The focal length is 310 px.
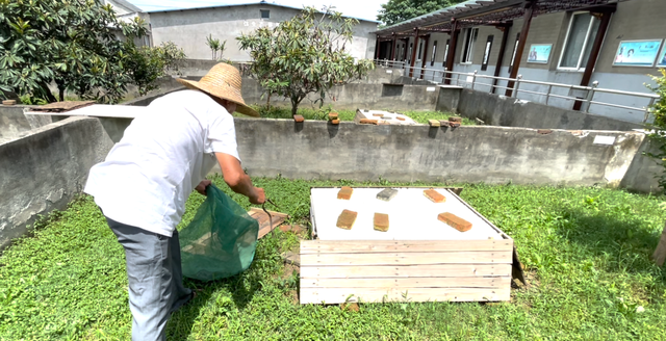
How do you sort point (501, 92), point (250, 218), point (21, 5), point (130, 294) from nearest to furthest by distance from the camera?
1. point (130, 294)
2. point (250, 218)
3. point (21, 5)
4. point (501, 92)

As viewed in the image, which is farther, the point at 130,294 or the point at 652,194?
the point at 652,194

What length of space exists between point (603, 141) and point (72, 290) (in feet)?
21.1

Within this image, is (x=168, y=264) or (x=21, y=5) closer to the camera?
(x=168, y=264)

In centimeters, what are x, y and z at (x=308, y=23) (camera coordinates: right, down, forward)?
(-52, -315, 658)

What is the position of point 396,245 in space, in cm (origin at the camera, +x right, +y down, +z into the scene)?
(51, 61, 247)

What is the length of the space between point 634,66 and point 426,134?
7221 mm

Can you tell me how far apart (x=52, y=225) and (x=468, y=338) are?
154 inches

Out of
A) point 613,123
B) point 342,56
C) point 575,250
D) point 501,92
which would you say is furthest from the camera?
point 501,92

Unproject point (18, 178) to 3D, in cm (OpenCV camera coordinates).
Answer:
(-284, 7, 278)

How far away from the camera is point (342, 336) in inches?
84.9

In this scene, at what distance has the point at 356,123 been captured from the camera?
448 cm

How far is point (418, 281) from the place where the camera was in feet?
8.18

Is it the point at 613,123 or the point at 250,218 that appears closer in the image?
the point at 250,218

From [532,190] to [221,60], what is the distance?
9806mm

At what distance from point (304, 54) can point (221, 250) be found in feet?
15.5

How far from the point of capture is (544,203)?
412cm

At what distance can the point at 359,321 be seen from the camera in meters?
2.27

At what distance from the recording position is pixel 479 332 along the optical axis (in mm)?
2225

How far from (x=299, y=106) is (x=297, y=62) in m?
3.81

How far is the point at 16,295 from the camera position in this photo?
2.22 m

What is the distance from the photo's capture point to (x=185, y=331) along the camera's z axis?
6.96 feet

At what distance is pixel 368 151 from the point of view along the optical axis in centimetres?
461
